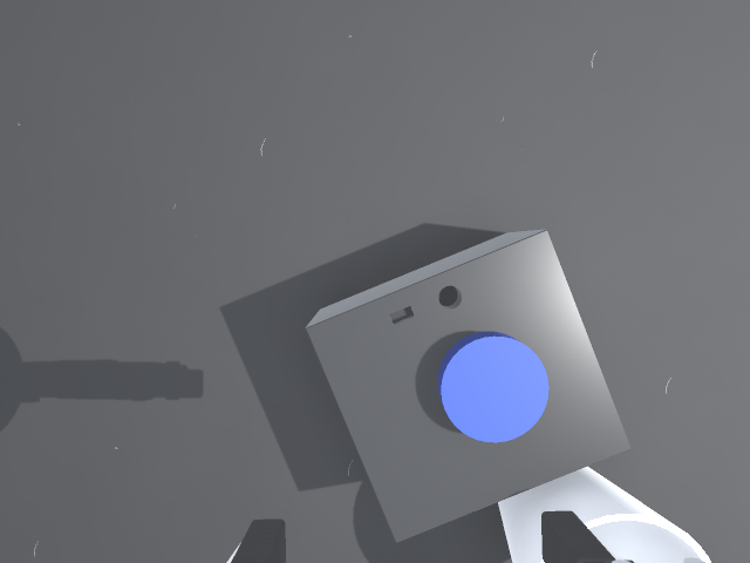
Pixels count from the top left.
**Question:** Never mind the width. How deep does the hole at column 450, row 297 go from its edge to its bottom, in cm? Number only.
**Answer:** 1.2

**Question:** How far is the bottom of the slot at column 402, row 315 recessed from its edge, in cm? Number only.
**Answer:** 0.5

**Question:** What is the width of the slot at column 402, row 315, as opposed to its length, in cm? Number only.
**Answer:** 0.5

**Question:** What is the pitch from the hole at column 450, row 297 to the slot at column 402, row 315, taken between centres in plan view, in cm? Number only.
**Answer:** 2.4

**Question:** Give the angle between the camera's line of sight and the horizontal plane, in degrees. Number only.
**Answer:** 86

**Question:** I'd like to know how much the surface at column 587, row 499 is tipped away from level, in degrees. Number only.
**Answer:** 83

